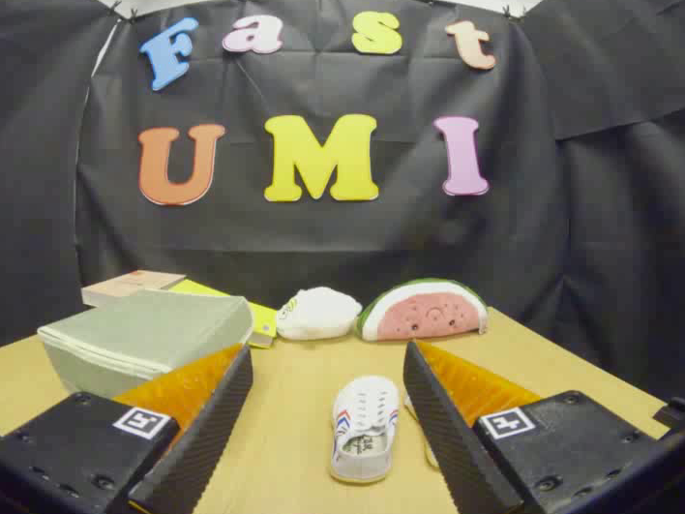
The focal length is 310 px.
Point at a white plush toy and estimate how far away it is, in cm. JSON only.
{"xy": [316, 316], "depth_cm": 62.2}
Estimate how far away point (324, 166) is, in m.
0.935
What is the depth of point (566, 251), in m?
0.895
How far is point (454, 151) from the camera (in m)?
0.937
